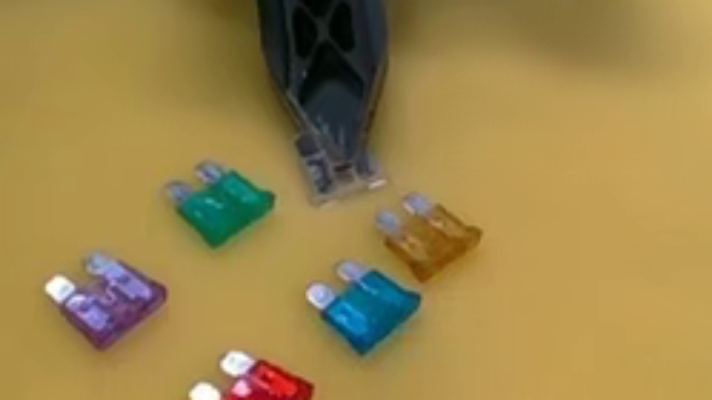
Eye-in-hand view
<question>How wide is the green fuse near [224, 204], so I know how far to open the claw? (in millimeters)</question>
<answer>17 mm</answer>
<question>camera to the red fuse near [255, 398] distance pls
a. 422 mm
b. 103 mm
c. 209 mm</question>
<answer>c</answer>
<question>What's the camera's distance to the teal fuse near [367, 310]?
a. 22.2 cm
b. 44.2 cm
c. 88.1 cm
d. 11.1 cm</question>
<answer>a</answer>
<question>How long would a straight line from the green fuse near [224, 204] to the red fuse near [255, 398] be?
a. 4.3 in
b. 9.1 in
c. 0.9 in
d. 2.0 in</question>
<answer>d</answer>
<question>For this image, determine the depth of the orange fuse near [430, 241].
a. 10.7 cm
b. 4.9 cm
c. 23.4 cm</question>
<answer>c</answer>
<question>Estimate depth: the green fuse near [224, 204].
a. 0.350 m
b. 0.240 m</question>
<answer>b</answer>
